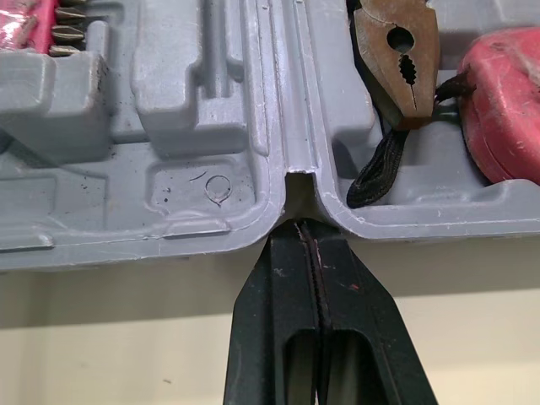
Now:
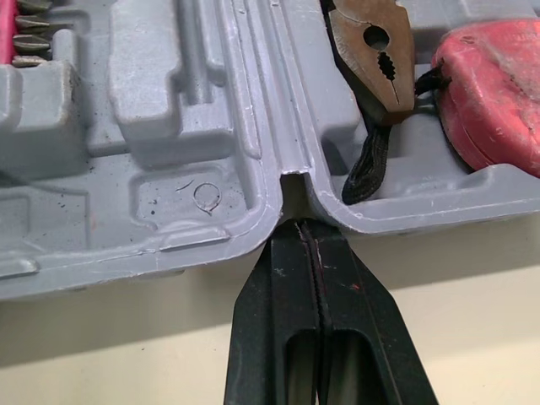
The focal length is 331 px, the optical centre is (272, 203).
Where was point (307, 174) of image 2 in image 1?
moved
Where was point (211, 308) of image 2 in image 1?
[424, 275]
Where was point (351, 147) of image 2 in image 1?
moved
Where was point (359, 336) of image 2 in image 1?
on the gripper
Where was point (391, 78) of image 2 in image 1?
moved
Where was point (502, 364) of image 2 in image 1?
out of view
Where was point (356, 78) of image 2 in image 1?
moved
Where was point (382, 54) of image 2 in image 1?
moved
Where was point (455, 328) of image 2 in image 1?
out of view
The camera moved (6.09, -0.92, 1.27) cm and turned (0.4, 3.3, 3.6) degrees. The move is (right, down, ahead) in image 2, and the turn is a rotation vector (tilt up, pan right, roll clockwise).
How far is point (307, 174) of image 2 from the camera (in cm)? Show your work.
Same point in image 1: it moved, so can't triangulate
Depth by eye ≈ 8.3 cm
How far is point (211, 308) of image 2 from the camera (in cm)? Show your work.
Same point in image 1: (424, 275)
Lens distortion: small
Corrected for the turn = (424, 275) rotated by (-0.4, -3.3, -3.6) degrees = (406, 267)
Disparity in x = 406 − 211 = 195 px
Pixels from centre = 406 − 272 = 134 px
Depth = (focal length × move right − pixels from centre × move ahead) ÷ disparity = (331 × 6.09 − 134 × 1.27) ÷ 195 = (2015.79 − 170.18) ÷ 195 = 1845.61 ÷ 195 = 9.5 cm
